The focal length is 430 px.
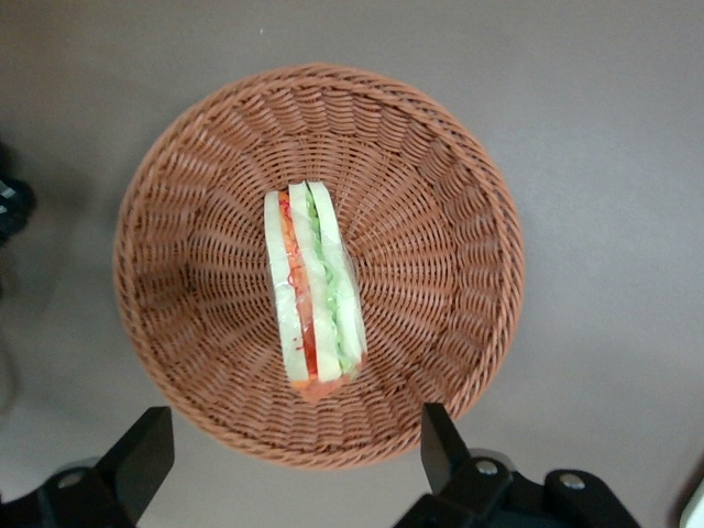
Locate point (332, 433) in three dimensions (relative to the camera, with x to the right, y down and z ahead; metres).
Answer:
(-0.018, 0.132, 0.342)

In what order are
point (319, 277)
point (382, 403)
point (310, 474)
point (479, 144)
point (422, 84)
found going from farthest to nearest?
1. point (310, 474)
2. point (382, 403)
3. point (422, 84)
4. point (479, 144)
5. point (319, 277)

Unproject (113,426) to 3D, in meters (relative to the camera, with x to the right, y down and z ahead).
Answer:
(-0.219, 0.142, 0.384)

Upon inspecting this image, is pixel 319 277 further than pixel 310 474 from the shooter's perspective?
No

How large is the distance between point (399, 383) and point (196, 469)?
0.21 m

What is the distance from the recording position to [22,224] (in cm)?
34.9

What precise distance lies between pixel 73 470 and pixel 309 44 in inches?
12.45

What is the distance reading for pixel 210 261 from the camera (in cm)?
34.2

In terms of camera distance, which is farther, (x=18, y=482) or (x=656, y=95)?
(x=18, y=482)

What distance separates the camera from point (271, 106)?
292 millimetres

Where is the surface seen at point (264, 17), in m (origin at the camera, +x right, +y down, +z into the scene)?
(-0.069, -0.193, 0.324)

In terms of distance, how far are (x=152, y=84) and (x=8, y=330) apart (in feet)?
0.82

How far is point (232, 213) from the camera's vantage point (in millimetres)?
331

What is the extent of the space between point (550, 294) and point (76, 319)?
0.41 metres

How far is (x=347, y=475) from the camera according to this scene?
0.39m

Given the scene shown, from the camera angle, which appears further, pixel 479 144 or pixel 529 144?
pixel 529 144

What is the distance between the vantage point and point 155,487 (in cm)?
13.3

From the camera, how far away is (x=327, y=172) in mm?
328

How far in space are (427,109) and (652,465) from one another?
14.51 inches

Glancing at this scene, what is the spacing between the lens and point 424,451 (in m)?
0.14

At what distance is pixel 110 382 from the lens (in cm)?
37.7

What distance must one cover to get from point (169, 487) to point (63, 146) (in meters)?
0.31

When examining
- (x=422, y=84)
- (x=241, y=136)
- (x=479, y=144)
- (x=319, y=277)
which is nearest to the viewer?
(x=319, y=277)
